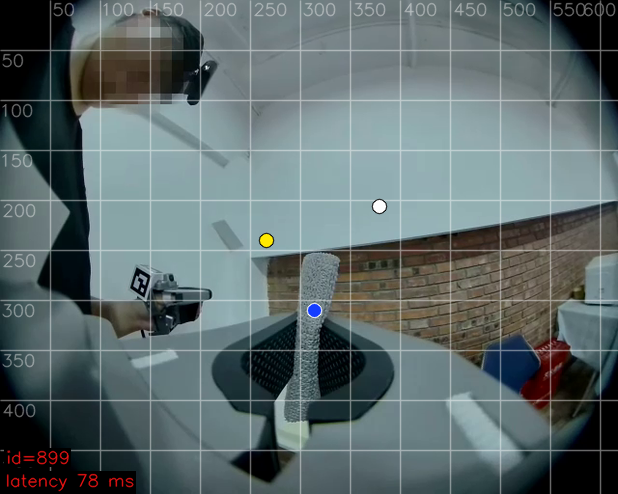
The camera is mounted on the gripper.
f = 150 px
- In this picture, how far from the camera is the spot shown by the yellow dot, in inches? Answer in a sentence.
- By my estimate, the spot shown by the yellow dot is 36.4 inches from the camera.
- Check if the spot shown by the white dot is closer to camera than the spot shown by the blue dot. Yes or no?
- no
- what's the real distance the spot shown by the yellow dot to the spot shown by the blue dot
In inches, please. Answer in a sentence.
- The Euclidean distance from the spot shown by the yellow dot to the spot shown by the blue dot measures 34.9 inches.
